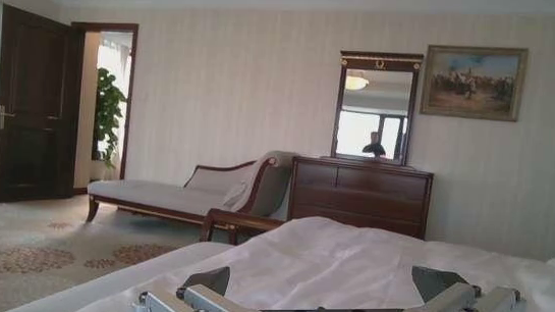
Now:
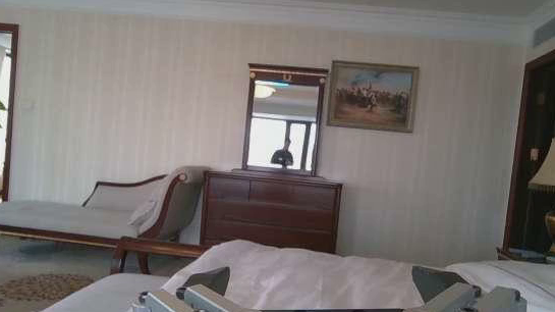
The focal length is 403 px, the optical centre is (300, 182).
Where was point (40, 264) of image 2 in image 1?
[146, 236]
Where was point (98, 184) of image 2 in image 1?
[197, 167]
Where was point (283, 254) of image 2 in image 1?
[362, 232]
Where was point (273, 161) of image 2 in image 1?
[364, 151]
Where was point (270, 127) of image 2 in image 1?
[360, 116]
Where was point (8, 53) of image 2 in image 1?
[130, 52]
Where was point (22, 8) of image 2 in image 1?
[142, 10]
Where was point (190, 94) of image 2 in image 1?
[284, 83]
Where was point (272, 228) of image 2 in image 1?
[358, 216]
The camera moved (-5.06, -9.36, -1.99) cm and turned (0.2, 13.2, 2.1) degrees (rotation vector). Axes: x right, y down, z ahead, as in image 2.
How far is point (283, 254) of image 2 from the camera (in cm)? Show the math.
Match in image 1: (362, 232)
Lens distortion: small
With the camera's turn undone = (362, 232) rotated by (-0.2, -13.2, -2.1) degrees = (270, 232)
Parallax in y = 232 - 254 = -22 px
Pixels from centre = 232 - 182 = 50 px
Depth = (focal length · move down - pixels from centre · move ahead) / parallax = (403 · (-9.36) - 50 · (-1.99)) / (-22) = (-3772.08 - (-99.5)) / (-22) = -3672.58 / (-22) = 166.9 cm
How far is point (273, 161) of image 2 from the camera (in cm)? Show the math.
Match in image 1: (364, 151)
Lens distortion: small
With the camera's turn undone = (364, 151) rotated by (-0.2, -13.2, -2.1) degrees = (269, 152)
Parallax in y = 152 - 161 = -9 px, too small to triangulate
Depth ≈ 372.6 cm
